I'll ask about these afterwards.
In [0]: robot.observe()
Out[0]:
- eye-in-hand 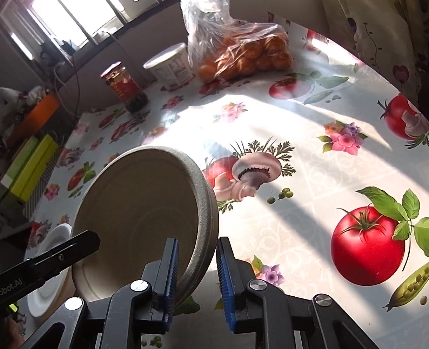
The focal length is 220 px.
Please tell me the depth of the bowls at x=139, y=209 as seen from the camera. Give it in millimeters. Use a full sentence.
Seen from the camera, the bowls at x=139, y=209 lie at a depth of 184 mm.
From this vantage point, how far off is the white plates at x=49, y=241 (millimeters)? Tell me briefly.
The depth of the white plates at x=49, y=241 is 299 mm.
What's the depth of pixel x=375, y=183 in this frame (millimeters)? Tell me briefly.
The depth at pixel x=375, y=183 is 162 mm.
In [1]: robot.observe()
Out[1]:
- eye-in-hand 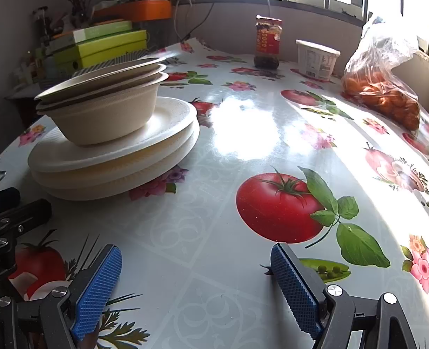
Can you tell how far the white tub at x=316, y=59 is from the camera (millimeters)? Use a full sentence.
Measured from the camera, the white tub at x=316, y=59 is 427 mm away.
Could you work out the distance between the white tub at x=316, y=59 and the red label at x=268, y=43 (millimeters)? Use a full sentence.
distance from the white tub at x=316, y=59 to the red label at x=268, y=43 is roughly 123 mm
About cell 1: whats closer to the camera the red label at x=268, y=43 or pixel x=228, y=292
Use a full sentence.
In the depth comparison of the red label at x=268, y=43 and pixel x=228, y=292, the closer one is pixel x=228, y=292.
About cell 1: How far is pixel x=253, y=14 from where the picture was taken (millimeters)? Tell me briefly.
The camera is separated from pixel x=253, y=14 by 590 mm.
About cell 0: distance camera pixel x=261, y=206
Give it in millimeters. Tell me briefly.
Pixel x=261, y=206 is at a depth of 204 mm.
